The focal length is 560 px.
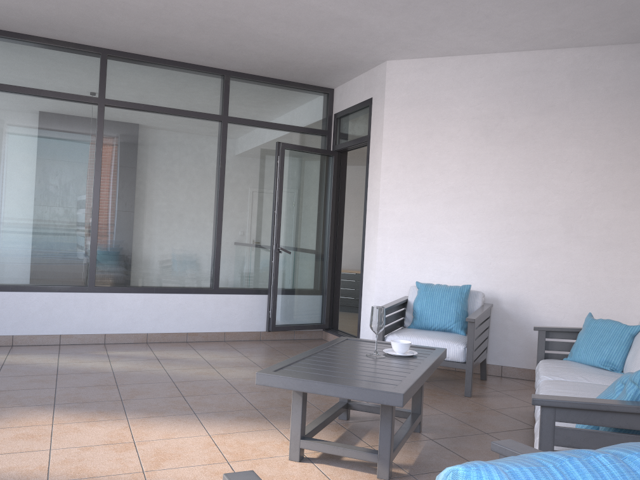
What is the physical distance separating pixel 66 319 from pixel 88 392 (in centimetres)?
179

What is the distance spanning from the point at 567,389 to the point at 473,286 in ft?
7.28

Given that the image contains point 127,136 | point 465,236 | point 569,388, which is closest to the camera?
point 569,388

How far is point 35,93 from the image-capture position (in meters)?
5.28

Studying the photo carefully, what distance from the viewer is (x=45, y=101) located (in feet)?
17.5

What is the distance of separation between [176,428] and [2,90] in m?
3.79

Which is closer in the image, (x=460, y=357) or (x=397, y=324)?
(x=460, y=357)

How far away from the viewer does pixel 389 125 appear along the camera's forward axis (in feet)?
17.8

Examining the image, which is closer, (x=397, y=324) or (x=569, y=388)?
(x=569, y=388)

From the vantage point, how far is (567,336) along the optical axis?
388 centimetres

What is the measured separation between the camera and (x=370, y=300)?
551 centimetres

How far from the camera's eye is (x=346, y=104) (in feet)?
20.4

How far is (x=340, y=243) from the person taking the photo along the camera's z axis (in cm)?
649

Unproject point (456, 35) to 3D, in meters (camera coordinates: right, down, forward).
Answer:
(1.14, -1.71, 4.72)

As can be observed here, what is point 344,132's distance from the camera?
6.27 meters

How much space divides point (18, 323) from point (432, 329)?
3.78m

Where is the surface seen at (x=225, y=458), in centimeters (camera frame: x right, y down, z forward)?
(-47, 109, 282)

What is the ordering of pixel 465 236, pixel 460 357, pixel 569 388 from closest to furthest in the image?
pixel 569 388 → pixel 460 357 → pixel 465 236

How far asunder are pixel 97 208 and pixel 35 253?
70cm

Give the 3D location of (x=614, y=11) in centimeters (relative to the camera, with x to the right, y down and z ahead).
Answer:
(214, -166, 410)

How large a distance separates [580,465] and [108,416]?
3.10 meters

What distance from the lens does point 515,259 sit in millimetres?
4977

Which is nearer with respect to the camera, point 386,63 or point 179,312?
point 386,63
